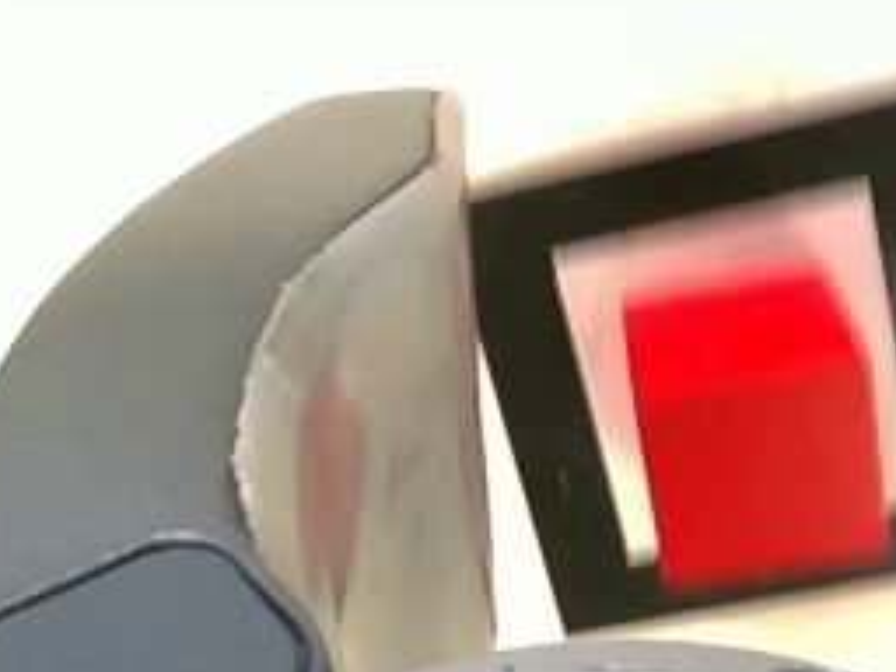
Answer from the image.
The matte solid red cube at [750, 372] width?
Around 4.1 cm.
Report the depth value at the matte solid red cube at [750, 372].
Around 24.1 cm.
